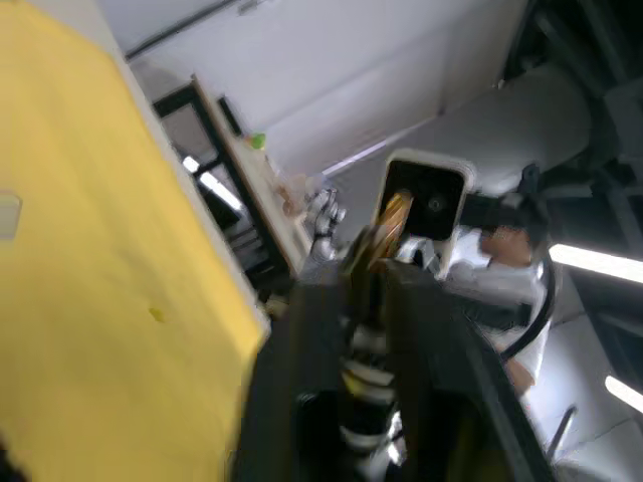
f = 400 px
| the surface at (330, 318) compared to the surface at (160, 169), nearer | surface at (330, 318) |
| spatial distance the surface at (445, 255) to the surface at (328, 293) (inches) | 6 |
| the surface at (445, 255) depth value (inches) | 9 |
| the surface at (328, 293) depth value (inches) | 3 |
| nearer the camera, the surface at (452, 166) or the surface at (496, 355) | surface at (496, 355) |
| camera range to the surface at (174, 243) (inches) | 19 |
